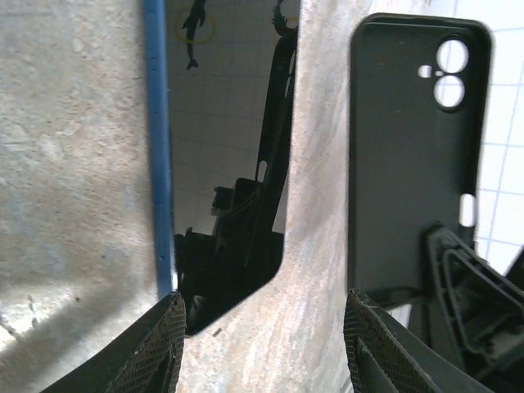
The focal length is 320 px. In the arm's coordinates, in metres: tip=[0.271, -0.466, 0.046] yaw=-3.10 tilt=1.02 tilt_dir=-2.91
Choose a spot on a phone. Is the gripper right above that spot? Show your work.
Phone: pixel (232, 49)
Where the gripper would land: (180, 274)
Offset right in the picture ≈ 0.034 m
Offset up in the picture ≈ 0.076 m
Picture right, in the arm's axes = (cos(yaw), sin(yaw)) = (cos(-3.10), sin(-3.10)) = (-0.999, -0.042)
Picture up, in the arm's axes = (-sin(yaw), cos(yaw)) = (0.042, -0.999)
Move = offset right × picture right + offset up × picture up = 0.034 × (-0.999, -0.042) + 0.076 × (0.042, -0.999) = (-0.031, -0.077) m
New position = tip + move = (0.271, -0.466) + (-0.031, -0.077) = (0.240, -0.543) m
Length of the move = √((-0.031)² + (-0.077)²) = 0.083 m
Lined up (within 0.02 m)? 0.083 ≥ 0.02, so no
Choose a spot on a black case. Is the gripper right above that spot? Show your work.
Black case: pixel (415, 147)
Where the gripper would land: (180, 274)
Offset right in the picture ≈ 0.115 m
Offset up in the picture ≈ 0.032 m
Picture right, in the arm's axes = (cos(yaw), sin(yaw)) = (cos(-3.10), sin(-3.10)) = (-0.999, -0.042)
Picture up, in the arm's axes = (-sin(yaw), cos(yaw)) = (0.042, -0.999)
Move = offset right × picture right + offset up × picture up = 0.115 × (-0.999, -0.042) + 0.032 × (0.042, -0.999) = (-0.114, -0.037) m
New position = tip + move = (0.271, -0.466) + (-0.114, -0.037) = (0.157, -0.503) m
Length of the move = √((-0.114)² + (-0.037)²) = 0.120 m
Lined up (within 0.02 m)? 0.120 ≥ 0.02, so no
